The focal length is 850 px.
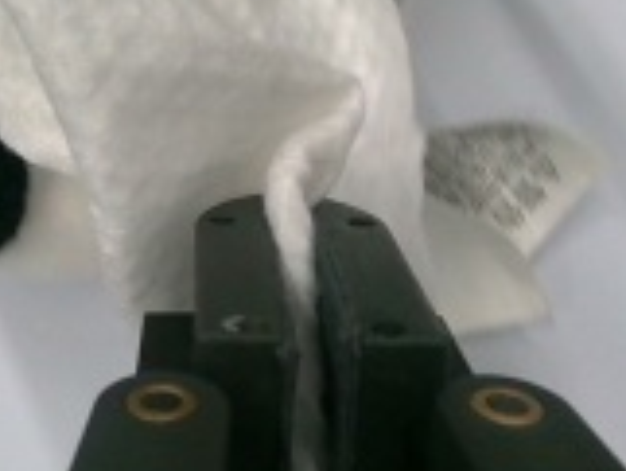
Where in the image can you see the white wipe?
(153, 9)

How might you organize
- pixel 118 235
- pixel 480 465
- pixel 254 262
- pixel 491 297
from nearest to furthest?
pixel 480 465
pixel 254 262
pixel 118 235
pixel 491 297

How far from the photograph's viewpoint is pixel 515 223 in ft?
0.67

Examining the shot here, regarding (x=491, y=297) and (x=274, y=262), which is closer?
(x=274, y=262)

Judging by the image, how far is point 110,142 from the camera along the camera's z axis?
0.338 feet

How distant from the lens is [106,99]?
0.10 metres

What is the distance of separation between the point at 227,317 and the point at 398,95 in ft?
0.22

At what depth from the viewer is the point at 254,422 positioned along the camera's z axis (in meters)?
0.08

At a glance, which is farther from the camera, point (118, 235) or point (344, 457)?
point (118, 235)

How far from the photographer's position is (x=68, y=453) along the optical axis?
0.19 m

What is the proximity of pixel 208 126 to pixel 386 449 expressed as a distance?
53mm

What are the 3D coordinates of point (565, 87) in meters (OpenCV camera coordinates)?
(0.061, -0.036, 0.215)

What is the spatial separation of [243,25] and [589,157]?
0.12 m

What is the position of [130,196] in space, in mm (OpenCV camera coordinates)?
(-24, -5, 110)

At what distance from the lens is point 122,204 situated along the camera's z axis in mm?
110

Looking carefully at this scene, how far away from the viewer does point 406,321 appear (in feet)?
0.26

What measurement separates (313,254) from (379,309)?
19 mm

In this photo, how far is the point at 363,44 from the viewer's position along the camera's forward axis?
132mm
